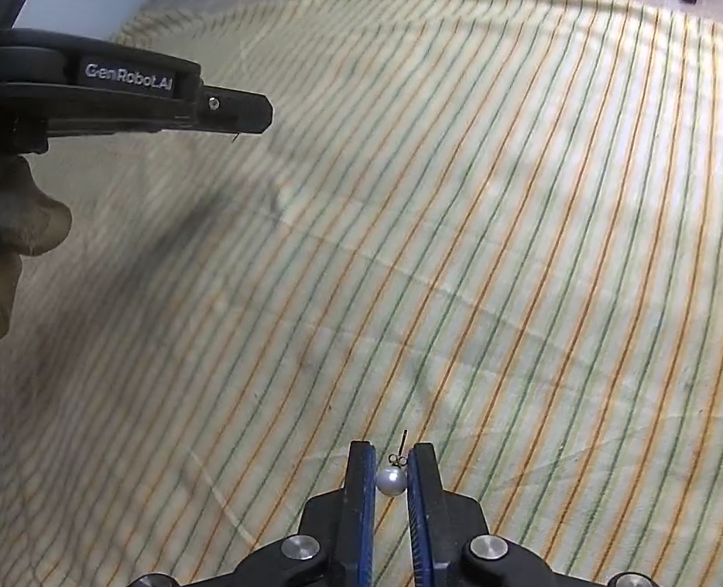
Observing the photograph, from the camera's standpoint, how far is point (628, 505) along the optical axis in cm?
12.4

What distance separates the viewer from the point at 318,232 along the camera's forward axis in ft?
0.685

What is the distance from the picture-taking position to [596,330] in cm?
15.2

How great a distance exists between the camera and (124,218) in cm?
26.1

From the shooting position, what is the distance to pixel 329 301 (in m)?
0.192

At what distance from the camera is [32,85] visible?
0.091m

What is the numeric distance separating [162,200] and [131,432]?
0.132 m

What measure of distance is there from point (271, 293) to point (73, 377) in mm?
128

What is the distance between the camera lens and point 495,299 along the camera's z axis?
16.9 centimetres

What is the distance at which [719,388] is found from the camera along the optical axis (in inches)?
5.04

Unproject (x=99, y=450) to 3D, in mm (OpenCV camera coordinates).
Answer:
(-129, 74, 198)

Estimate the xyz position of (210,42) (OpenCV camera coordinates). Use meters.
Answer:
(-0.119, -0.198, 0.325)

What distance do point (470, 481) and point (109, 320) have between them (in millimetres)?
197

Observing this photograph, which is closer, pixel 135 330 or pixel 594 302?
pixel 594 302

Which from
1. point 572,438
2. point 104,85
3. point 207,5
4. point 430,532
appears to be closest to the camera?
point 430,532

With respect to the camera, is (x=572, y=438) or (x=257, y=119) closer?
(x=572, y=438)

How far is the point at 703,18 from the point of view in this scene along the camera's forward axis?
0.688 feet

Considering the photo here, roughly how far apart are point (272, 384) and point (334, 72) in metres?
0.183

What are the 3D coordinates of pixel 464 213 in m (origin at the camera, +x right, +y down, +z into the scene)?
(0.042, -0.033, 0.190)

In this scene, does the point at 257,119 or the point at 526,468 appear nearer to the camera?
the point at 526,468

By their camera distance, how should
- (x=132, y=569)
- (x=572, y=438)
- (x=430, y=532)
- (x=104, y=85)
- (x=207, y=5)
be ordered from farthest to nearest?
(x=207, y=5) > (x=132, y=569) > (x=572, y=438) > (x=104, y=85) > (x=430, y=532)

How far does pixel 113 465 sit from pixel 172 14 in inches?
15.63

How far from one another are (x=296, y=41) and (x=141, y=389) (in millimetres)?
238
